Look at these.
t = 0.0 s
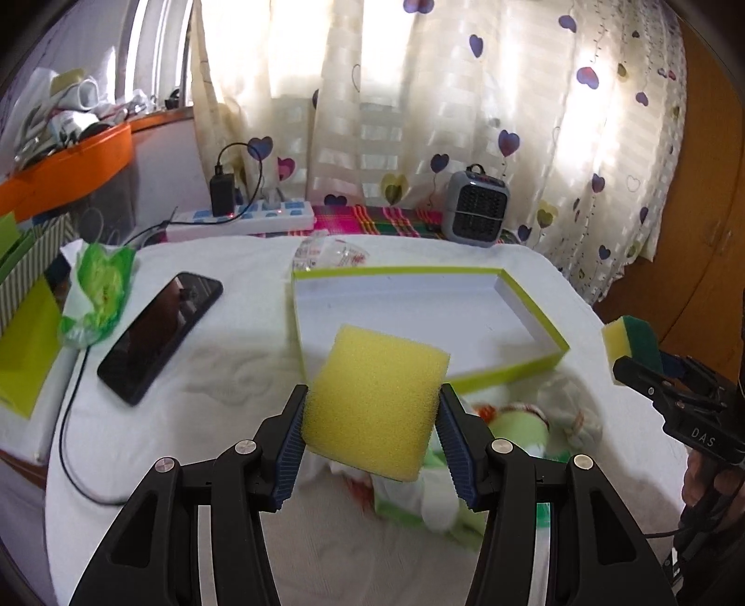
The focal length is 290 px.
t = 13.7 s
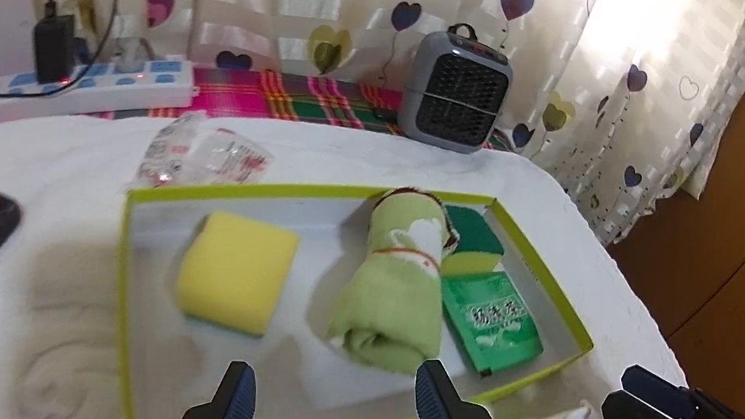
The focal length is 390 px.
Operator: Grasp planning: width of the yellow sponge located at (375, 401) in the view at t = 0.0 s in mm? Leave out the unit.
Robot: 50
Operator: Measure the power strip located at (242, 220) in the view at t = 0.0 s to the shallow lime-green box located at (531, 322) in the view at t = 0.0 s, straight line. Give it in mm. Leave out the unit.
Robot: 445
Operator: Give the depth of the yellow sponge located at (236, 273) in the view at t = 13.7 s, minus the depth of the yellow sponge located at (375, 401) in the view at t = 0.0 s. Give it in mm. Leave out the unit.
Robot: 80
